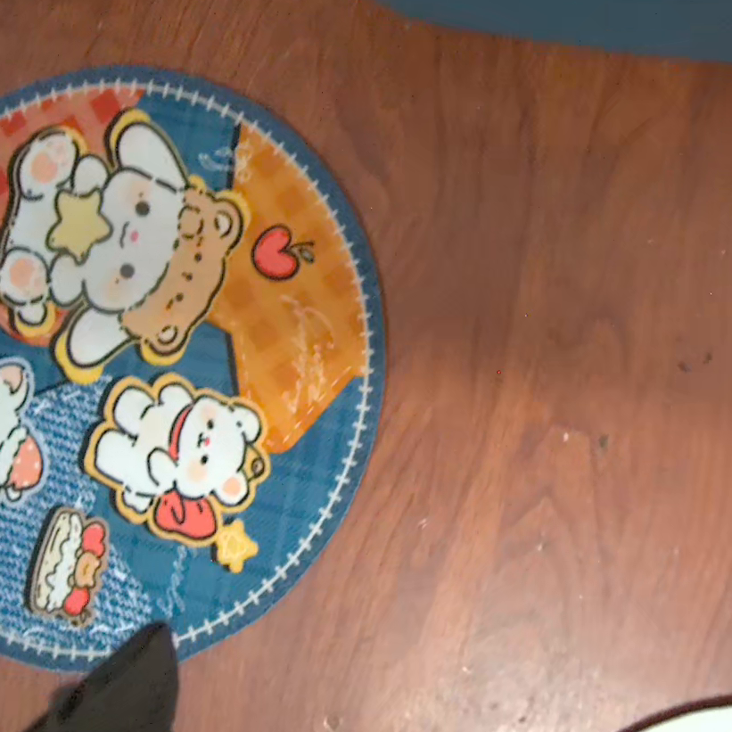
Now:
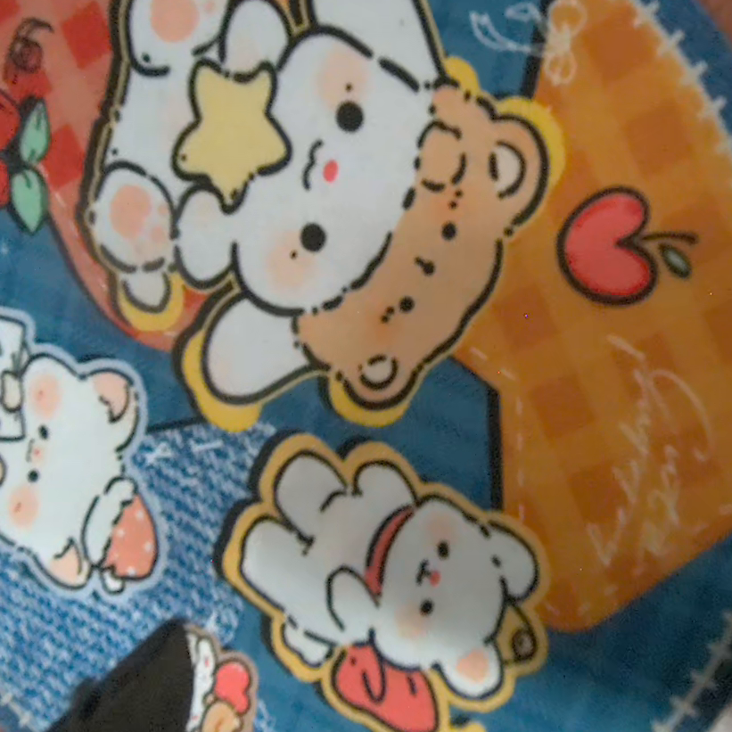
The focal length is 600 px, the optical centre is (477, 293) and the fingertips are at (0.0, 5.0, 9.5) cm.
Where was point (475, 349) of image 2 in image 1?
[217, 314]
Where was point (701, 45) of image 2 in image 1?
[304, 158]
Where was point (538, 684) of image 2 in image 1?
[267, 487]
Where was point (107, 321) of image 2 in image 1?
[8, 335]
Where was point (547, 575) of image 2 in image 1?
[266, 424]
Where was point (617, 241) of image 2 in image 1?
[279, 250]
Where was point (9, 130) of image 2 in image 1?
out of view
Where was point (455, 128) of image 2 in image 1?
[196, 208]
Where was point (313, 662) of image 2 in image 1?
[142, 510]
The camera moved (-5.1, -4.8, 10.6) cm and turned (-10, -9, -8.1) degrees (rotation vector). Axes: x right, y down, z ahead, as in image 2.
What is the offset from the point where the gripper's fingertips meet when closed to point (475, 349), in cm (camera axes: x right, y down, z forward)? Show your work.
Same point in image 1: (217, 314)
Lens distortion: small
Without the rotation = (217, 314) rotated by (10, 9, 8.1) degrees = (327, 181)
Shift in y = 181 − 349 = -168 px
Pixels from centre = 181 − 293 = -112 px
Depth = (focal length × move down − pixels from centre × move ahead) ÷ shift = (600 × (-4.8) − (-112) × 10.6) ÷ (-168) = (-2880 − (-1187.2)) ÷ (-168) = -1692.8 ÷ (-168) = 10.1 cm
Right of the camera = (x − centre x) × depth ÷ focal length = (475 − 477) × 10.1 ÷ 600 = 0.0 cm
Down from the camera = (y − centre y) × depth ÷ focal length = (349 − 293) × 10.1 ÷ 600 = 0.9 cm
From the fingertips = (right, down, depth) − fingertips = (0.0, 0.9, 10.1) − (0.0, 5.0, 9.5) = (0.0, -4.1, 0.6) cm
Between the fingers? no
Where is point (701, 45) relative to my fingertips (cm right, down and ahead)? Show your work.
Same point in image 1: (304, 158)
Lens distortion: small
Without the rotation = (304, 158) rotated by (10, 9, 8.1) degrees = (424, 31)
Shift in x = 424 − 701 = -277 px
Pixels from centre = 424 − 477 = -53 px
Depth = (focal length × move right − pixels from centre × move ahead) ÷ shift = (600 × (-5.1) − (-53) × 10.6) ÷ (-277) = (-3060 − (-561.8)) ÷ (-277) = -2498.2 ÷ (-277) = 9.0 cm
Right of the camera ≈ 3.4 cm
Down from the camera ≈ -3.5 cm
From the fingertips = (right, down, depth) − fingertips = (3.4, -3.5, 9.0) − (0.0, 5.0, 9.5) = (3.4, -8.5, -0.5) cm
Between the fingers? no
